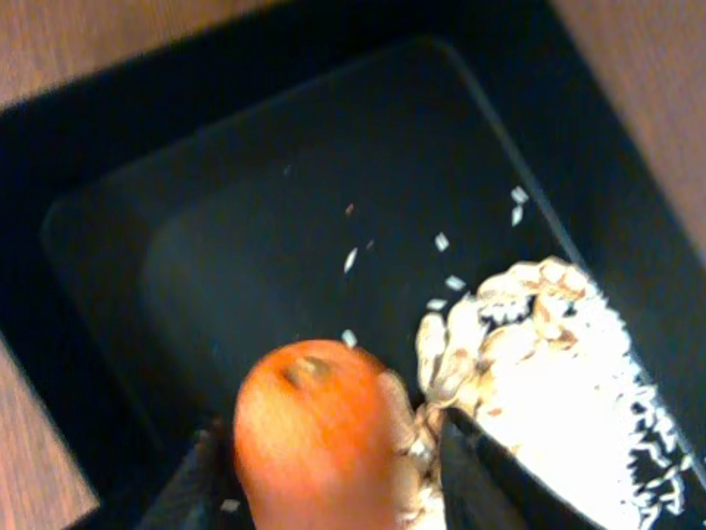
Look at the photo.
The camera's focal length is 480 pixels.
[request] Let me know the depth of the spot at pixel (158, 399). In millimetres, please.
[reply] 148 millimetres
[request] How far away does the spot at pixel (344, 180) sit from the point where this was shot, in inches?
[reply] 6.9 inches
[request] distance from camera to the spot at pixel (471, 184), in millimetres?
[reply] 190 millimetres
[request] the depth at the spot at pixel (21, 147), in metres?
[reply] 0.122 metres
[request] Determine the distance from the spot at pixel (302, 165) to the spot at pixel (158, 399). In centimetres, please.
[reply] 9.2 centimetres
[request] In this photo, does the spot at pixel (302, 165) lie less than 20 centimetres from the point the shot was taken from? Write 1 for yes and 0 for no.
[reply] 1
